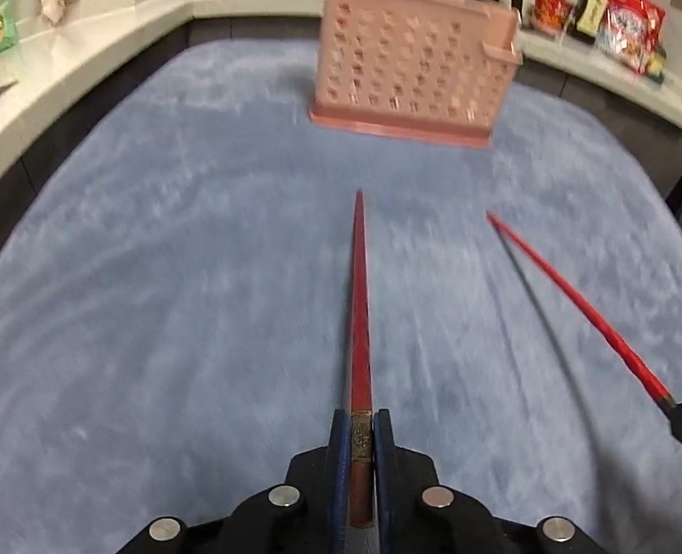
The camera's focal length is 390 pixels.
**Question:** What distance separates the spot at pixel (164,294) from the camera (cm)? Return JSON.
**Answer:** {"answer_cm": 21.6}

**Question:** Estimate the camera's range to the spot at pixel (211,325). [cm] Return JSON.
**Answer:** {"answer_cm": 20.6}

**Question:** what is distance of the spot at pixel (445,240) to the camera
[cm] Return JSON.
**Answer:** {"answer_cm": 27.0}

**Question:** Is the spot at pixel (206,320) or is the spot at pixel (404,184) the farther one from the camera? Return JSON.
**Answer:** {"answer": "spot at pixel (404,184)"}

